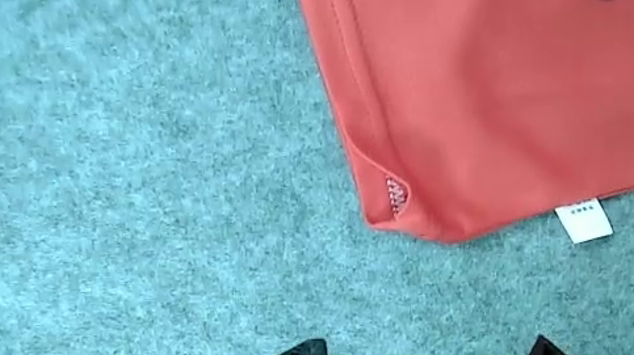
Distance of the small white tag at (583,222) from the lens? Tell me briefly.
9 inches or so.

